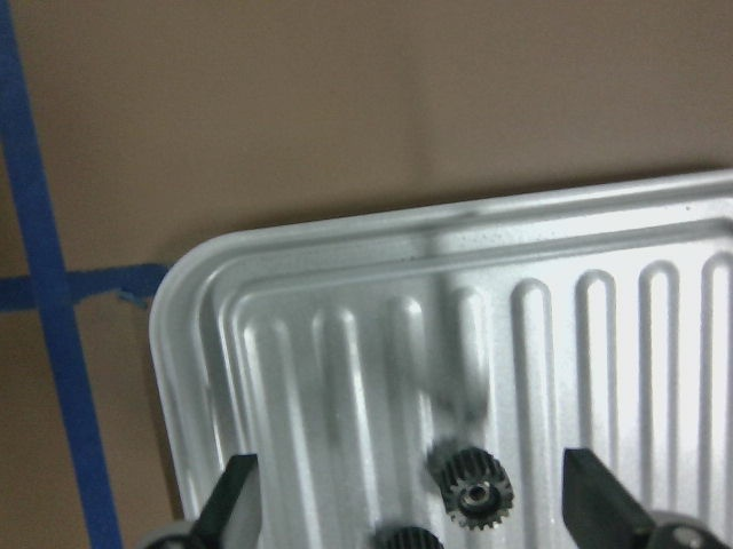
the small dark gear at pixel (474,483) left/right from fingers: right 2.1 centimetres
TCP to the ribbed metal tray at pixel (528,326) along tool axis: 1.1 centimetres
planar end effector move to the ribbed metal tray at pixel (528,326): right 3.8 centimetres / up 4.0 centimetres
the small dark gear at pixel (474,483) vertical displacement from TCP boresight, wrist camera: down 0.8 centimetres
